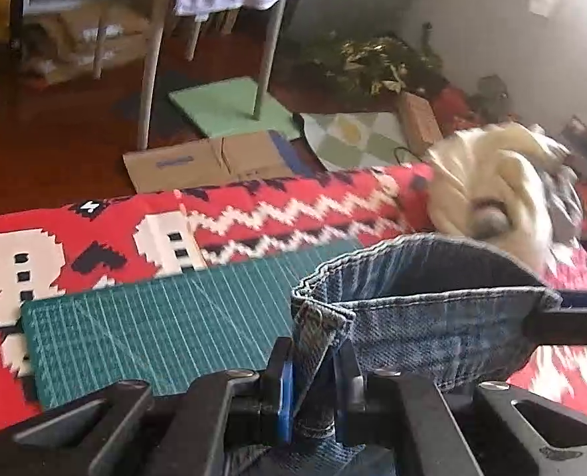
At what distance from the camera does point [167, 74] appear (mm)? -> The camera is 1395 millimeters from point [167, 74].
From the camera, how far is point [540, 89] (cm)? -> I'd say 148.6 centimeters.
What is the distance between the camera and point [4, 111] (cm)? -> Around 109.5 centimeters.
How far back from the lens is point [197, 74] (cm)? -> Close to 143.9 centimeters.
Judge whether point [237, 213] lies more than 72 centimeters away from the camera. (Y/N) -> N
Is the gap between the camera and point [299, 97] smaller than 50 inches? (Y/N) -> N
